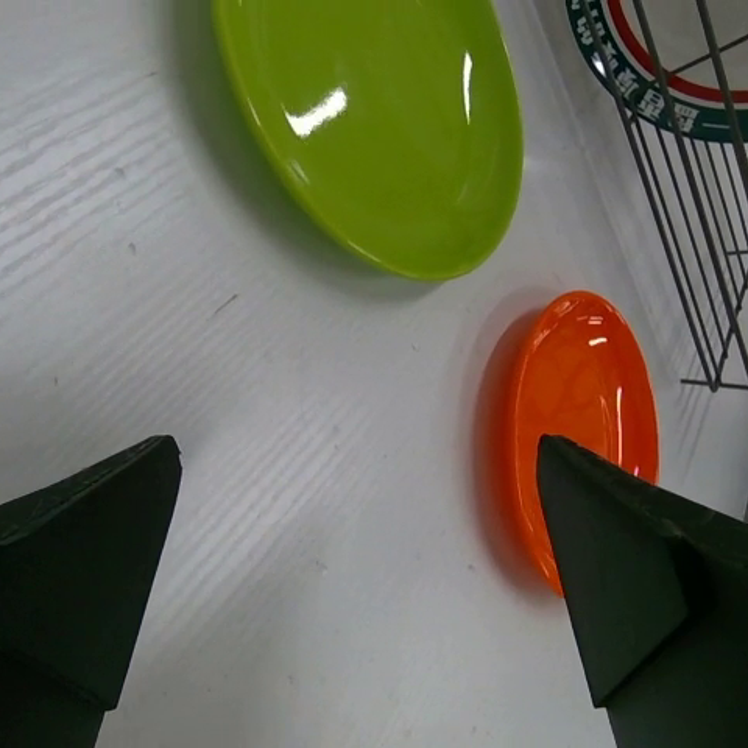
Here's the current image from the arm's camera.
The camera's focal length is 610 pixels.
(1) From the jaws, how far left or right is the orange plate at 582,388? No need to be exact. Don't use digits.
Solution: right by eleven centimetres
(2) Say whether the green plate at 381,102 is less than 10 centimetres from the pincer tips. (Y/N)
Solution: N
(3) tcp to the orange plate at 582,388 along the approach axis, how far
No need to be exact. Don't use digits.
Solution: eleven centimetres
